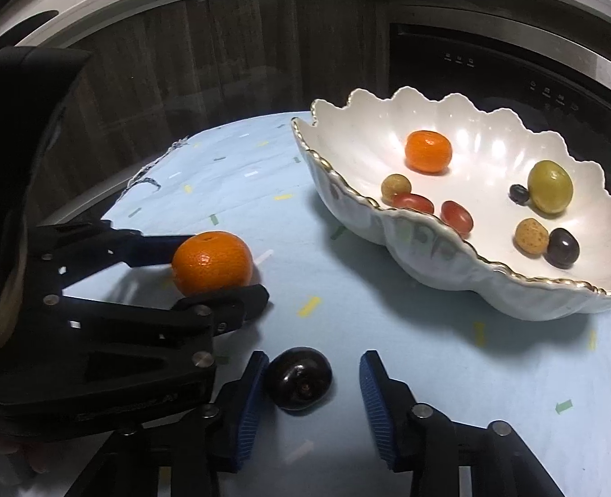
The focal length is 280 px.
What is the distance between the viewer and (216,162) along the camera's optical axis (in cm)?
29.1

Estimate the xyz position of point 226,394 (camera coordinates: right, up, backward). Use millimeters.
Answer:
(-26, -47, -79)

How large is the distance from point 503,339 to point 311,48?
62.9cm

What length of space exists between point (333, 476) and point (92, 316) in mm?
110

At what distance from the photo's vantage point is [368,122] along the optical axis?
25.1 centimetres

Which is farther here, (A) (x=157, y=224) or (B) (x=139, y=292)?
(A) (x=157, y=224)

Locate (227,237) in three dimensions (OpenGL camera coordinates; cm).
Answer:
(-4.3, 0.7, -15.0)

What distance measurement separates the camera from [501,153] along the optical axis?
233 millimetres

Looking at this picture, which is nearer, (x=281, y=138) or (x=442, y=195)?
(x=442, y=195)

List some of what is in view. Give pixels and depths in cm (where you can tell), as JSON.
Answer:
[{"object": "green fruit", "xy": [550, 186]}, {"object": "dark cherry-like fruit", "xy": [297, 378], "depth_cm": 9.8}, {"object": "white scalloped bowl", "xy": [467, 266], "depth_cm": 8.8}]

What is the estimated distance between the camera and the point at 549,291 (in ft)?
0.228

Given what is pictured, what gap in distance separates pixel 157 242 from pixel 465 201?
0.745 ft

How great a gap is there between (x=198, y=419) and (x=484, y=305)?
15.6cm

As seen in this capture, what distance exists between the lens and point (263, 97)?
531 millimetres

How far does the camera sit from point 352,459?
0.089 m

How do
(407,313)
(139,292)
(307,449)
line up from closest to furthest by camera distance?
(307,449)
(407,313)
(139,292)

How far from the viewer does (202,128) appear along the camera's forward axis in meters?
0.512

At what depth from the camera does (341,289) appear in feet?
0.511
